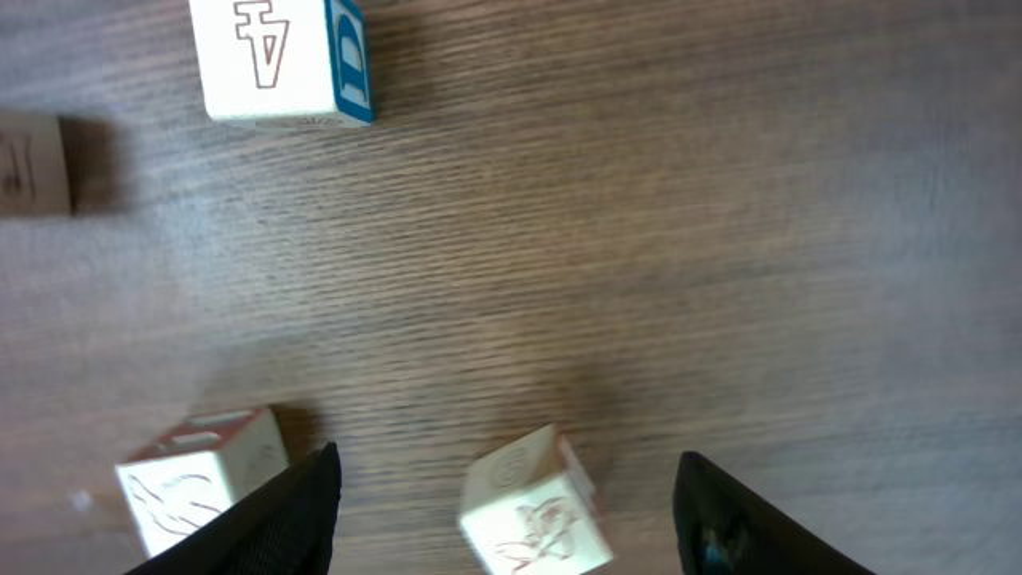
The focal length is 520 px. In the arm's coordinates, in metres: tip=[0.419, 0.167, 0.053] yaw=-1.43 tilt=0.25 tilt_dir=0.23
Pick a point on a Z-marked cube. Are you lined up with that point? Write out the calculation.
Z-marked cube: pixel (217, 456)
Going straight down, the gripper lands at: (511, 364)
Offset right in the image ≈ -0.077 m
Offset up in the image ≈ -0.017 m
Image right, in the arm's axes = (cos(yaw), sin(yaw)) = (cos(-1.43), sin(-1.43)) = (0.140, -0.990)
Image up, in the arm's axes = (-sin(yaw), cos(yaw)) = (0.990, 0.140)
Move = offset right × image right + offset up × image up = -0.077 × (0.140, -0.990) + (-0.017) × (0.990, 0.140) = (-0.028, 0.074) m
New position = tip + move = (0.419, 0.167) + (-0.028, 0.074) = (0.391, 0.241) m
Distance to move = √((-0.028)² + 0.074²) = 0.079 m
Lined up (within 0.02 m)? 0.079 ≥ 0.02, so no
